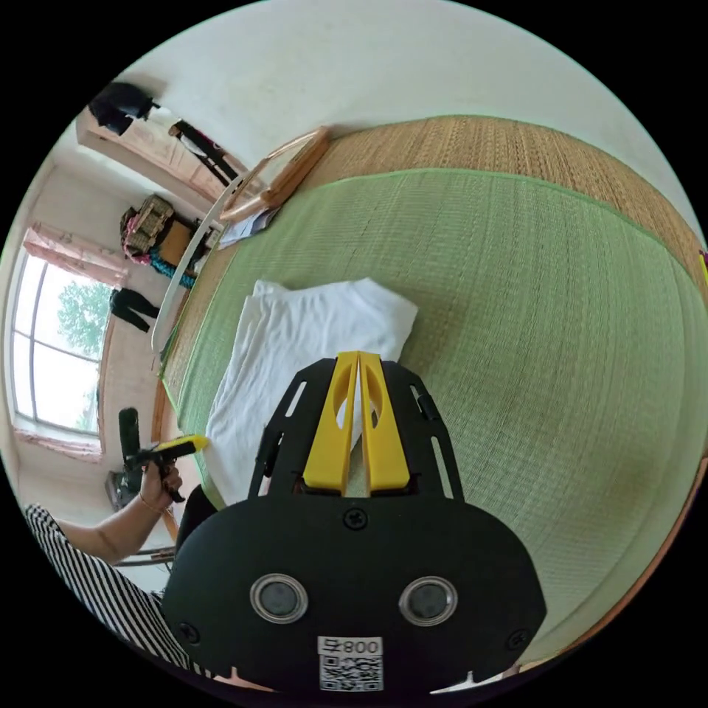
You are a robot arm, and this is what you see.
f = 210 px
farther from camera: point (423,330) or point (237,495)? Point (237,495).
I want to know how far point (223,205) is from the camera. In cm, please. About 63.0 cm.
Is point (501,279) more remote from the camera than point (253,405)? No.
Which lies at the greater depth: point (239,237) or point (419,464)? Point (239,237).
